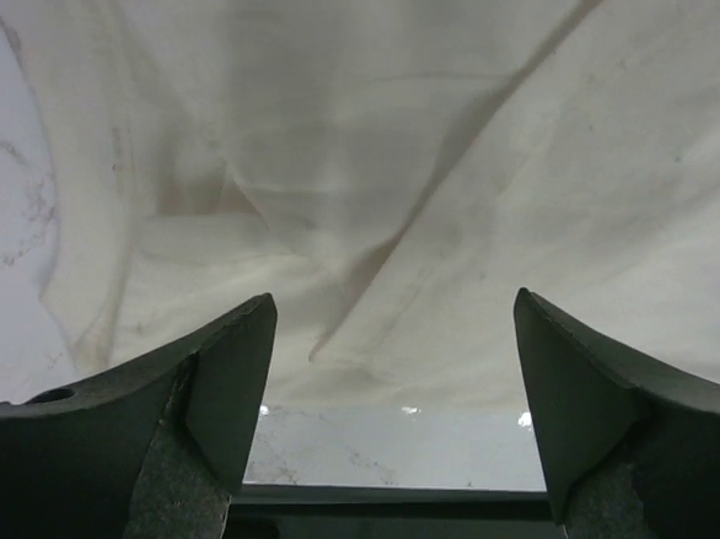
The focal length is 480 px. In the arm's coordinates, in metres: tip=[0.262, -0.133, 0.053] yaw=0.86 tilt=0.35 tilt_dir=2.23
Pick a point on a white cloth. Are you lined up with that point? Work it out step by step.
White cloth: pixel (386, 140)
Going straight down, the gripper lands at: (385, 237)
Offset right in the picture: about 0.002 m
Offset up in the picture: about 0.040 m
Picture right, in the arm's axes = (cos(yaw), sin(yaw)) = (cos(0.86), sin(0.86)) = (0.652, 0.758)
Picture up, in the arm's axes = (-sin(yaw), cos(yaw)) = (-0.758, 0.652)
Move = offset right * picture right + offset up * picture up = 0.002 * (0.652, 0.758) + 0.040 * (-0.758, 0.652) = (-0.029, 0.028) m
Target = tip + move = (0.262, -0.133) + (-0.029, 0.028) = (0.233, -0.105) m
Distance to move = sqrt((-0.029)^2 + 0.028^2) = 0.040 m
Lined up (within 0.02 m)? 0.040 >= 0.02, so no
